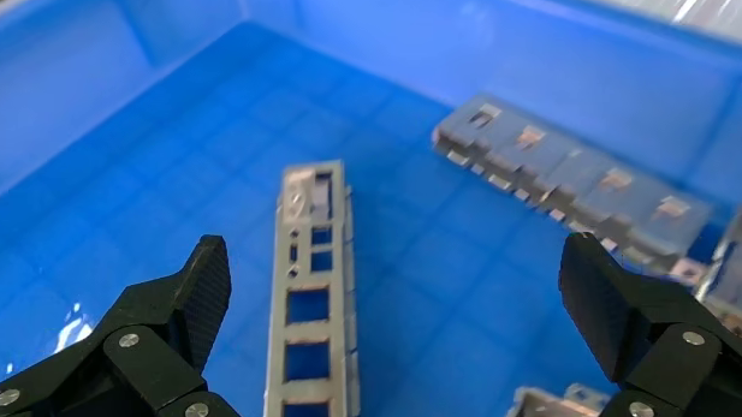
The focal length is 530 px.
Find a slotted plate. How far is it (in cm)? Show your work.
Location: (574, 179)
Opposite edges: (451, 114), (691, 243)
Span in the image = √((691 - 451)² + (243 - 114)²) = 272 px
True span ≈ 11.8 cm
Depth = focal length × true span / span in the image = 530 × 11.8 / 272 = 23.0 cm
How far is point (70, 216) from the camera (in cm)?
26.2
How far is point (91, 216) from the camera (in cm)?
26.0
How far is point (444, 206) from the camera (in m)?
0.241
